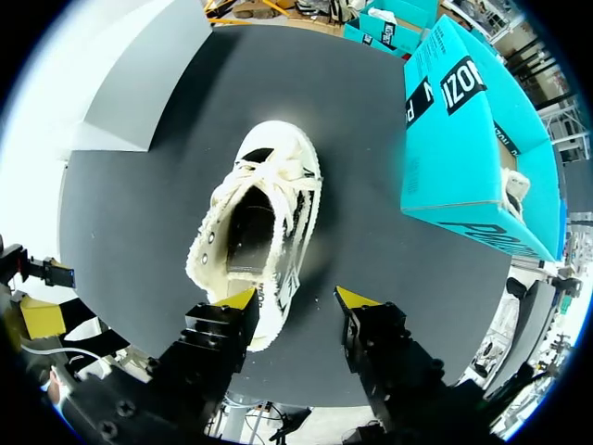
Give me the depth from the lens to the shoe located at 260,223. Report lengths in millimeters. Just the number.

165

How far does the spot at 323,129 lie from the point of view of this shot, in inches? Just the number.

9.2

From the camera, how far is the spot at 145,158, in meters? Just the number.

0.227

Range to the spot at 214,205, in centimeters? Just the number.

14.6

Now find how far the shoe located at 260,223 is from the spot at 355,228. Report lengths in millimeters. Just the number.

125

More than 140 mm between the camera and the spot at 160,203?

yes

